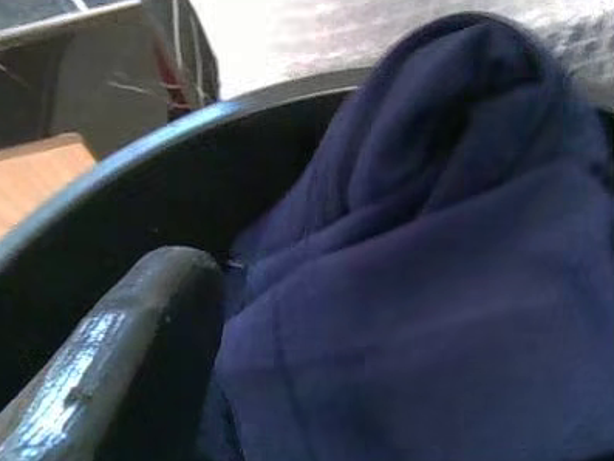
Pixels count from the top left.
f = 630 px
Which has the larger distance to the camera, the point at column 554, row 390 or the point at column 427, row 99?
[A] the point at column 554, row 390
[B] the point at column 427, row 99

[B]

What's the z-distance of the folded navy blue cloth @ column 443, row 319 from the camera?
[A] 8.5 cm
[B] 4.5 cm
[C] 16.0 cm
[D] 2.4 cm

[C]

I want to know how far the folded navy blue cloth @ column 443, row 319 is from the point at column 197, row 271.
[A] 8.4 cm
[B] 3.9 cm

[A]

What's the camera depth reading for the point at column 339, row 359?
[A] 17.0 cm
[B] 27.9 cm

[A]

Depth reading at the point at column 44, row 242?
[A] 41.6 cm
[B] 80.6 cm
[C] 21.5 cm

[C]

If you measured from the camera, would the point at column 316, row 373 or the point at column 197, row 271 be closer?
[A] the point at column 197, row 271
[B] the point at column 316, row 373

[A]

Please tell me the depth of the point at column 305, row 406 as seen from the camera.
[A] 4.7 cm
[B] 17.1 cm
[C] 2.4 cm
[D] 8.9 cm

[B]

